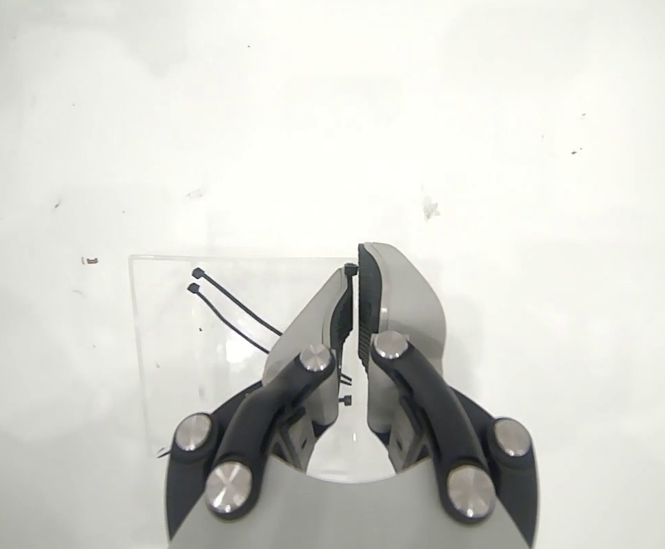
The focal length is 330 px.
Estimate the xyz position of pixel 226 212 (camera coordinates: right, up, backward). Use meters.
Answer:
(-0.058, 0.035, -0.185)

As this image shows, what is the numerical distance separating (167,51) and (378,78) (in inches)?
5.00

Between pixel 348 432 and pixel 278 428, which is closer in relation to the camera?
pixel 278 428

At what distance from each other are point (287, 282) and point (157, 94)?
0.137m

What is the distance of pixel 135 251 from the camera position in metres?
0.194

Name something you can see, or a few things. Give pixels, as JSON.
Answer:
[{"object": "clear tray", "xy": [165, 365]}]

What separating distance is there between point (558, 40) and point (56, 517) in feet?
1.403

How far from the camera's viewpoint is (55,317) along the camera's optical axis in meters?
0.204

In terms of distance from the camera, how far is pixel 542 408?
0.545 ft

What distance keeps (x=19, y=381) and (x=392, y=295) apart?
26.4 centimetres

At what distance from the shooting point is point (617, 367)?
16.0 cm

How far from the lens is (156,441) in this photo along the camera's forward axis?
0.648 ft

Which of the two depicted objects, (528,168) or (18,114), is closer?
(528,168)

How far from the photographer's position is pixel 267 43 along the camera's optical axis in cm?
17.8

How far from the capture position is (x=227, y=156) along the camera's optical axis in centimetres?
18.4

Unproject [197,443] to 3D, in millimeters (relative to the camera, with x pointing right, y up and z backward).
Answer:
(-28, -36, -69)

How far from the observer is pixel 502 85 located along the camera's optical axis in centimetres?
16.2

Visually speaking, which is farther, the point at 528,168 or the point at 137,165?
the point at 137,165
